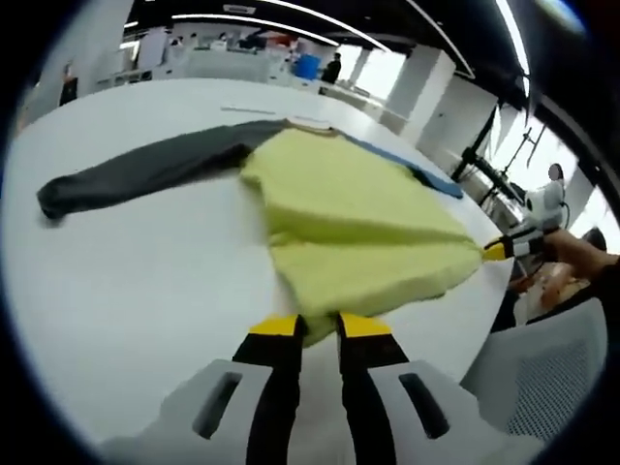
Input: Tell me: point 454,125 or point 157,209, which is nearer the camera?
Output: point 157,209
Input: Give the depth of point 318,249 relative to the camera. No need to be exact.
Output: 17 cm
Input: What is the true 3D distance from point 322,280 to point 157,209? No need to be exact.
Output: 16 cm
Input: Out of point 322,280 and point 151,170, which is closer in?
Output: point 322,280
